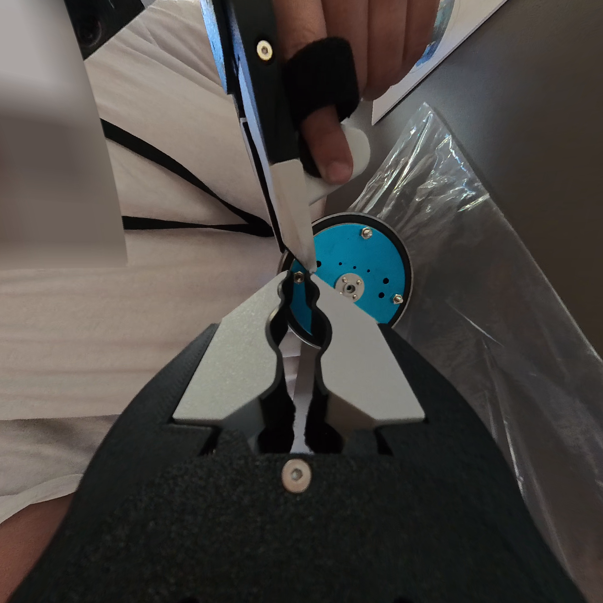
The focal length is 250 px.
Roughly how far is the surface at (x=468, y=112) from the surface at (x=233, y=34) in the actual scene? (in inches)
Answer:
Looks like 5.7 in.
From this vantage point, how far off is the surface at (x=584, y=76)? (in inches)
Answer:
The surface at (x=584, y=76) sits about 4.5 in away.
Which of these two is further from the camera: the surface at (x=468, y=112), the surface at (x=342, y=114)?
Answer:
The surface at (x=468, y=112) is further.
